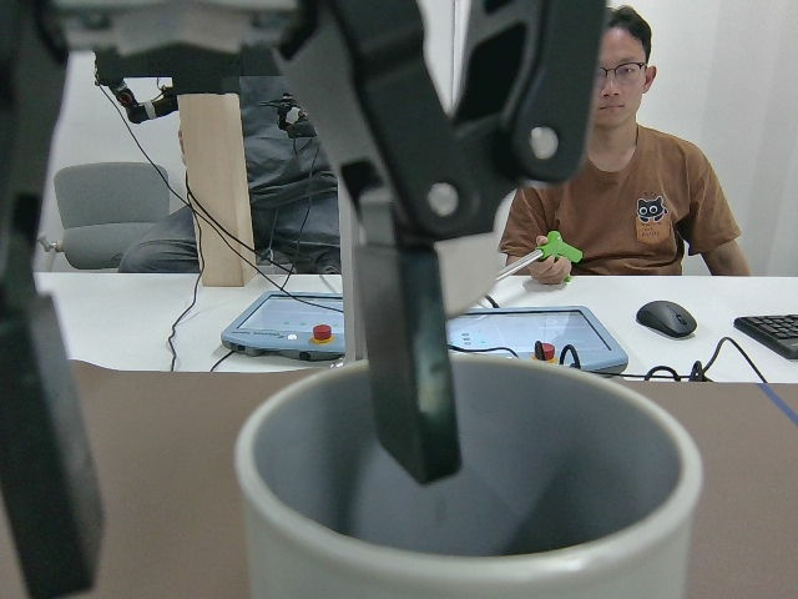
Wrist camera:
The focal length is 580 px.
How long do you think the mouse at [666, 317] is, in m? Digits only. 0.093
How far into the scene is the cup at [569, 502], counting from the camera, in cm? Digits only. 13.9
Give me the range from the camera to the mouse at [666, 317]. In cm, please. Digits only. 98.5
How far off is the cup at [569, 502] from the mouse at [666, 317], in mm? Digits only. 942
